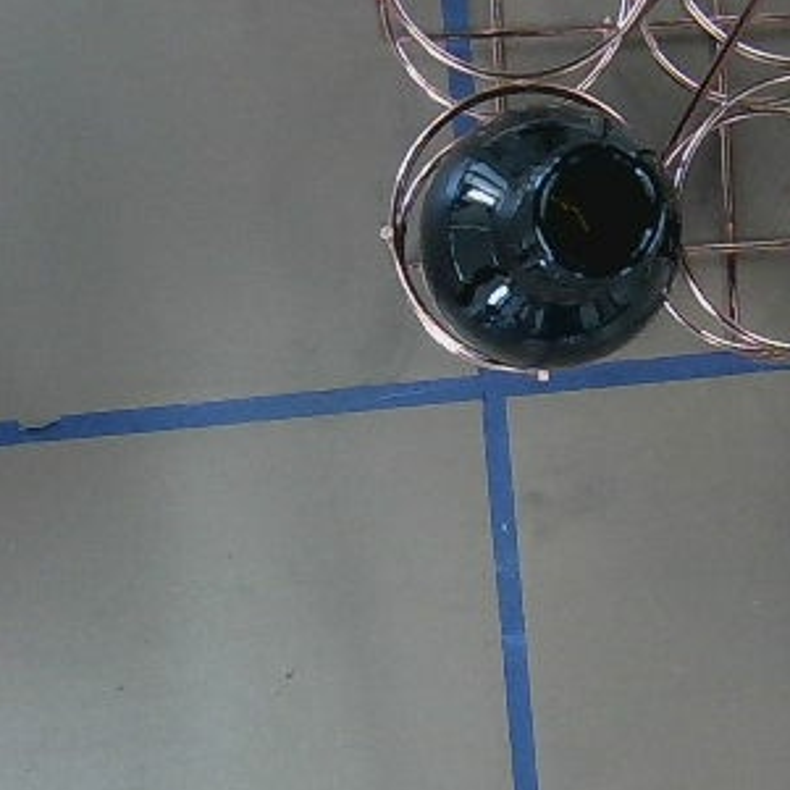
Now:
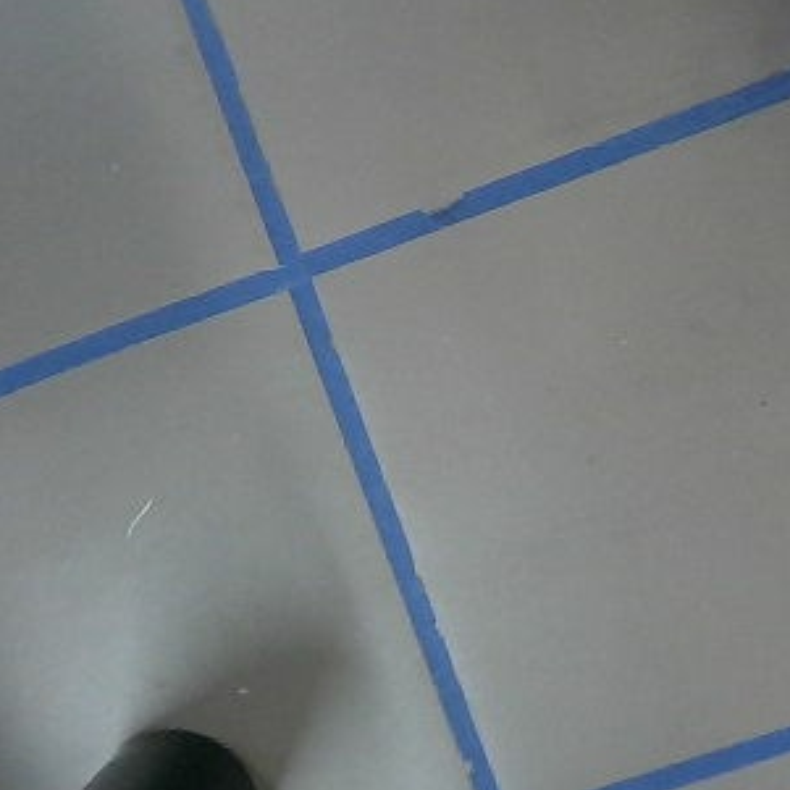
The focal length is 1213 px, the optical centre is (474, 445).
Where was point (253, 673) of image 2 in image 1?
out of view
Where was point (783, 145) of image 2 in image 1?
[359, 449]
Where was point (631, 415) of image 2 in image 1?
[167, 656]
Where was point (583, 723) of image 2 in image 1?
out of view
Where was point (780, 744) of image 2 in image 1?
out of view
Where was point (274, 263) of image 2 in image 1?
out of view
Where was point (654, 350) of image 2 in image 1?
[202, 602]
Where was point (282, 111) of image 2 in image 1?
out of view
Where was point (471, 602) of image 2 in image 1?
out of view
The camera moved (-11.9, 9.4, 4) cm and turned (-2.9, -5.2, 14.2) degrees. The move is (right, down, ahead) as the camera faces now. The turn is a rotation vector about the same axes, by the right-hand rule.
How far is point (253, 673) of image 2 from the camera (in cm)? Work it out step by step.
In image 1: out of view, so can't triangulate
Estimated depth: about 48.6 cm
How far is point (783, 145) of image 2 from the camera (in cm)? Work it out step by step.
In image 1: (359, 449)
Lens distortion: small
Without the rotation = (359, 449) rotated by (2.9, 5.2, -14.2) degrees = (465, 403)
Shift in x = 465 - 783 = -318 px
Pixels from centre = 465 - 474 = -9 px
Depth = (focal length * move right - pixels from centre * move ahead) / shift = (1213 * (-11.9) - (-9) * 4) / (-318) = (-14434.7 - (-36)) / (-318) = -14398.7 / (-318) = 45.3 cm
